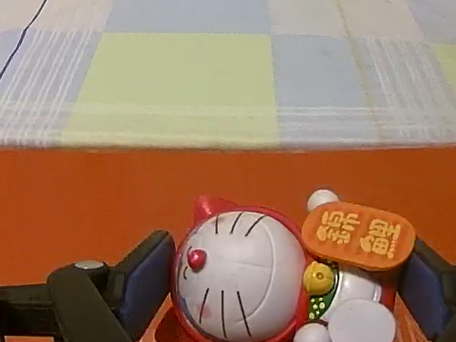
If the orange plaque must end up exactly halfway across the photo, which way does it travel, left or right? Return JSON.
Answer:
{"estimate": "left"}
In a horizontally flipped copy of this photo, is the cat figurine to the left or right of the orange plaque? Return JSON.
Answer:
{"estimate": "right"}
